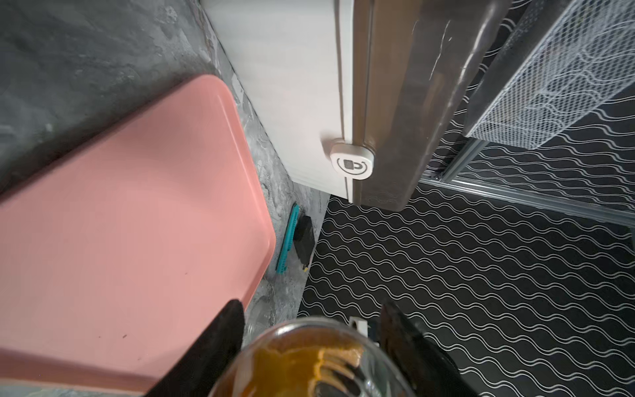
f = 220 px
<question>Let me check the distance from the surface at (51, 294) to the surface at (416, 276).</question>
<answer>I get 84.2 cm.</answer>
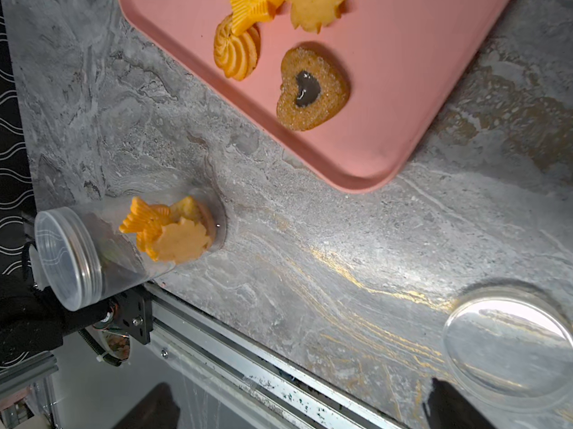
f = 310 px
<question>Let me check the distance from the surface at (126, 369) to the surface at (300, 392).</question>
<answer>I get 31.7 cm.</answer>
